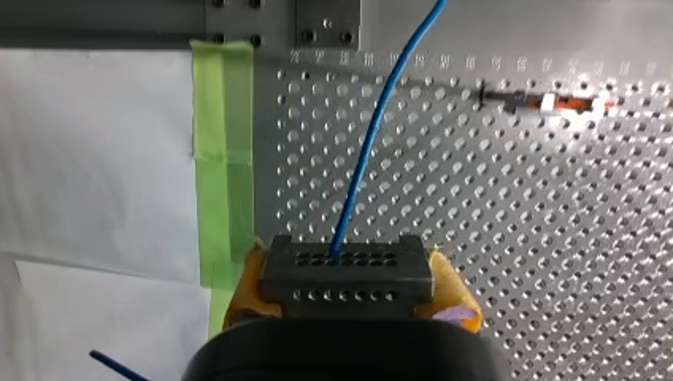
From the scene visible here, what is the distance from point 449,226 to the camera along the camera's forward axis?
0.413 metres

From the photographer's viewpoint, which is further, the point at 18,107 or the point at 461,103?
the point at 18,107

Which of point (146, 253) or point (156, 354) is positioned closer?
point (146, 253)

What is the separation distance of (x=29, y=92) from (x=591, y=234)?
0.494m

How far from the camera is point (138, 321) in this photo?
45.9 centimetres

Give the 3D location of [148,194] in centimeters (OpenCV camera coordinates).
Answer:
(-16.8, -0.8, 42.3)

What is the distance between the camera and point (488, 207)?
40.9cm

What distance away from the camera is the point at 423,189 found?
16.01 inches

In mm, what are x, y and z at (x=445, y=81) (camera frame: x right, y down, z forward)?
(86, -98, 385)

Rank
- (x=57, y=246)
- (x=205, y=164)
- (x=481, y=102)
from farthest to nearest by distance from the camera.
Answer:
1. (x=57, y=246)
2. (x=205, y=164)
3. (x=481, y=102)

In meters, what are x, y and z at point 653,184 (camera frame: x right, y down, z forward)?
(0.259, -0.016, 0.395)

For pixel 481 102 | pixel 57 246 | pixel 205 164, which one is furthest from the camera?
pixel 57 246

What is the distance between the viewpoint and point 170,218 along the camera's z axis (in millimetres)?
427

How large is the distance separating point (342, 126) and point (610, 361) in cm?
32.3

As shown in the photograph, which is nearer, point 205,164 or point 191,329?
point 205,164

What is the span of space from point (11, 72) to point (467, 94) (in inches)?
15.09

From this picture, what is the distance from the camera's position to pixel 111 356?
0.472 metres

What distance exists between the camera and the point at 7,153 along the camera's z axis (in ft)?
1.404

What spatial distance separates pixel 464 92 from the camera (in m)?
0.389

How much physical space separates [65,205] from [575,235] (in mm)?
451

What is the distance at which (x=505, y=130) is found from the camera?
39.1 centimetres

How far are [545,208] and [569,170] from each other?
36 millimetres

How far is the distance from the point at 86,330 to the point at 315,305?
430 mm
